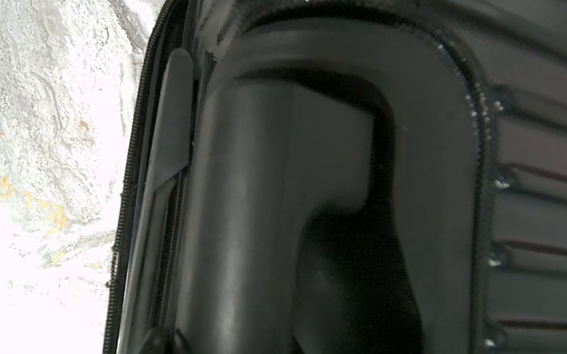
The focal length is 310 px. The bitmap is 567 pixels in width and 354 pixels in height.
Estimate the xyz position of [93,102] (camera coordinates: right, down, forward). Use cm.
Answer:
(-15.9, -5.8, 23.4)

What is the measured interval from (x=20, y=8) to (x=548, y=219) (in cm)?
33.9

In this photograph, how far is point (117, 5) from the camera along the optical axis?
0.247 metres

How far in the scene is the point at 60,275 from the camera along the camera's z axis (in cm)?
21.7

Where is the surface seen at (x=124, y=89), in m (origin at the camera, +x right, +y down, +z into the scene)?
(-0.137, -0.071, 0.246)

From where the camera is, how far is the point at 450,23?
0.296 feet

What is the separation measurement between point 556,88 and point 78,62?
0.940 feet

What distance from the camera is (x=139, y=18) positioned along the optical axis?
0.255 metres

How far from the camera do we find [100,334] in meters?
0.228

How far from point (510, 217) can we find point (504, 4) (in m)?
0.059

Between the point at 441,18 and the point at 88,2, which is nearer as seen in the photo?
the point at 441,18

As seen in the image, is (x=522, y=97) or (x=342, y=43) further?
(x=522, y=97)

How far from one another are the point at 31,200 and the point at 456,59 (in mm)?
273

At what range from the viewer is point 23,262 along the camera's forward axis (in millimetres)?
206

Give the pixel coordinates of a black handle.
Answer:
(244, 225)

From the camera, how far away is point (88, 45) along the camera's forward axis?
235mm

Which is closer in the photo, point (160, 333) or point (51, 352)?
point (160, 333)

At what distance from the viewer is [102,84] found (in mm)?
238
